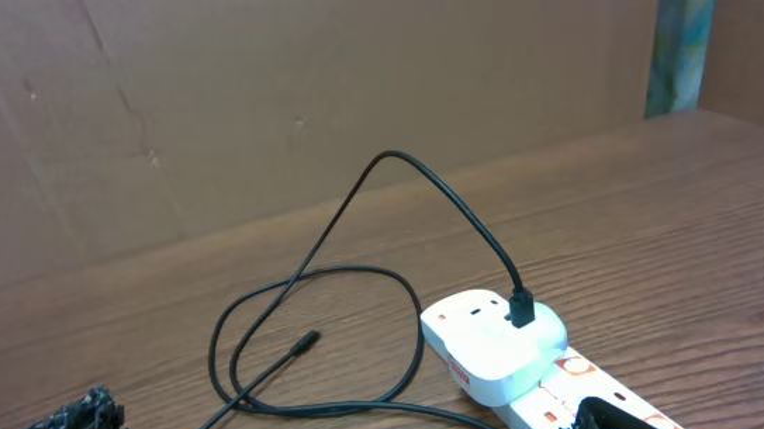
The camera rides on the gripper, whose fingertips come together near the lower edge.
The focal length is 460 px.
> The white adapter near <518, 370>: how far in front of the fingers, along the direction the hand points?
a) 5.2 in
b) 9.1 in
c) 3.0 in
a)
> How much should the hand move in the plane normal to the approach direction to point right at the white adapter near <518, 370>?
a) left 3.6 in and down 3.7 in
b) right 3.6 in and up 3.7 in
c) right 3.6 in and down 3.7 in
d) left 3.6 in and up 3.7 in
c)
